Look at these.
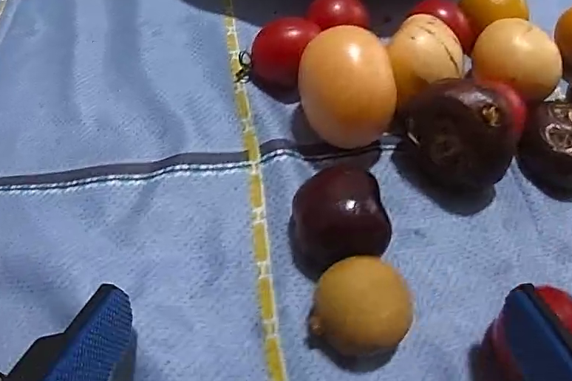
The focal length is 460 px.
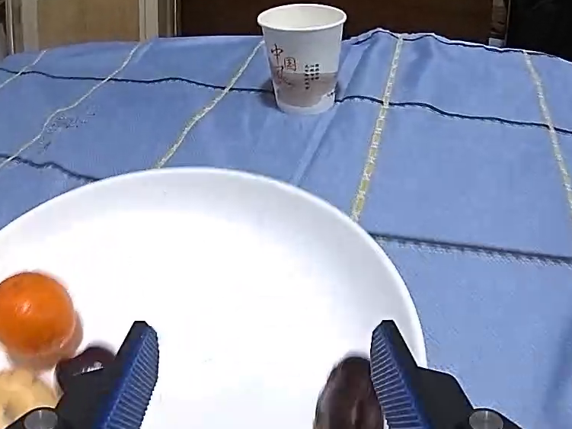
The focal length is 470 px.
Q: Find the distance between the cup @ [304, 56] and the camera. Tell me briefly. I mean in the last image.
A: It's about 36.2 centimetres away.
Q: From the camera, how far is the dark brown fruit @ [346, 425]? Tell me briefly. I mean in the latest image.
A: The dark brown fruit @ [346, 425] sits about 15.1 centimetres away.
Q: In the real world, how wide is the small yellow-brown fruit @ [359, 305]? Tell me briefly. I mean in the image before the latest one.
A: 2.9 centimetres
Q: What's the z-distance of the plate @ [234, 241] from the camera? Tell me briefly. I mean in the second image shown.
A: I'd estimate 27.1 centimetres.
